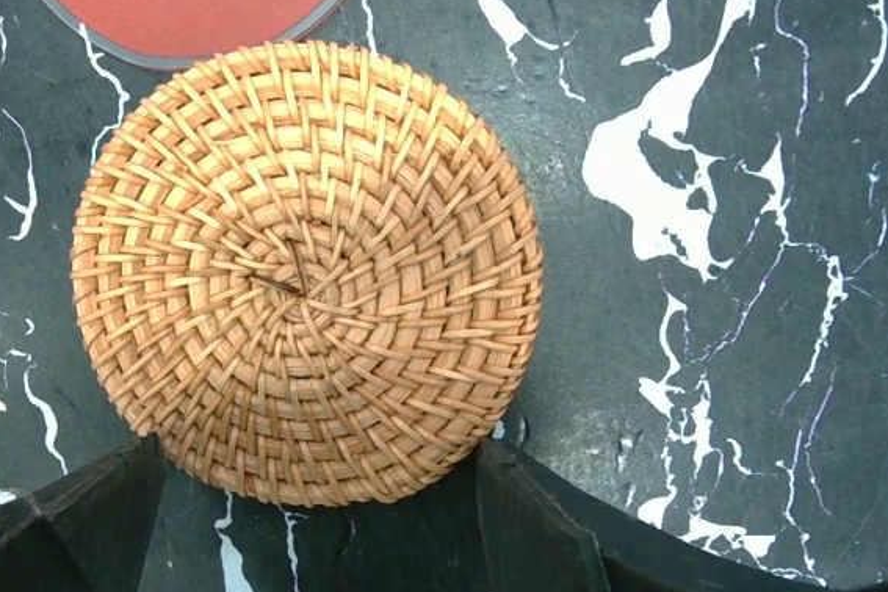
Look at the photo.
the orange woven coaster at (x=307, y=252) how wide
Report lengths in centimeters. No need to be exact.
10cm.
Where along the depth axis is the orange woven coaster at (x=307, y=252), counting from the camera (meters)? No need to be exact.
0.14m.
